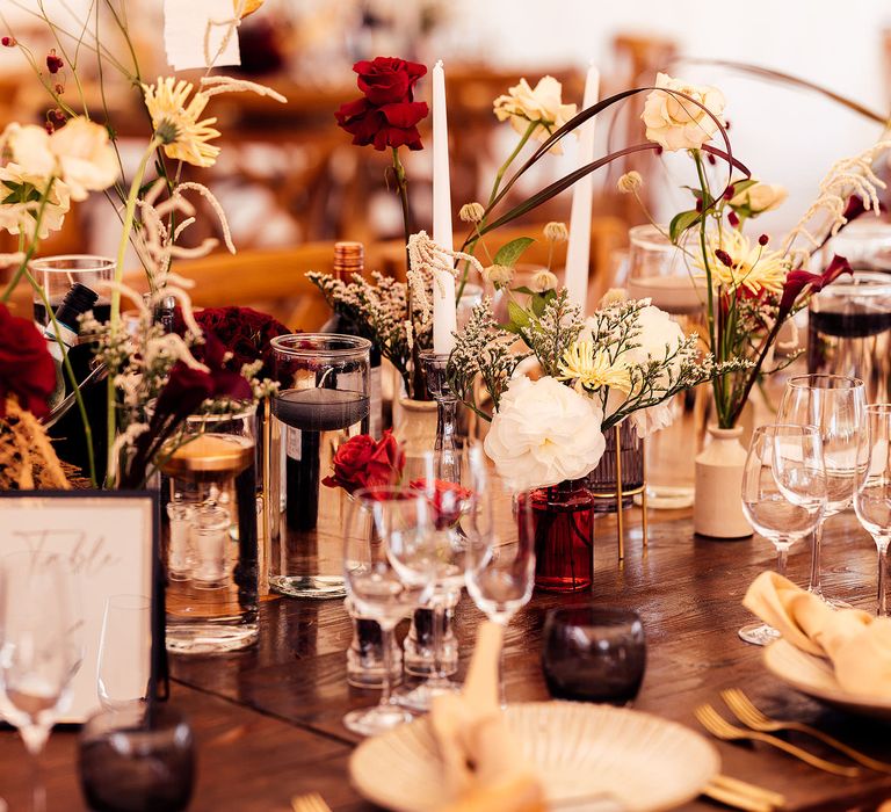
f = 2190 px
If I'm looking through this camera, how far away is the ribbed beige plate near (555, 754), in metres? Number only.
1.61

Depth to the stemmed wine glass near (388, 579), please. Answer in metres. Number only.
1.68

need distance the spot at pixel (831, 326) to the ribbed beige plate near (555, 754)
Answer in metres. Number only.
0.94

Tell me if the tall white taper candle near (442, 218) is nearer to the camera than 1 m. Return a boolean.
False

The peach linen napkin near (482, 738) — depth, in metres? Number only.
1.52

In terms of depth, which comes first from the camera: the spot at pixel (425, 265) or the spot at pixel (831, 326)?
spot at pixel (425, 265)

depth of the spot at pixel (733, 299) relative to the glass hurricane candle holder near (212, 533), how much more
Answer in metres. Number only.
0.30

What depth does the camera see the spot at pixel (20, 201) at, in metres? Number only.
1.91

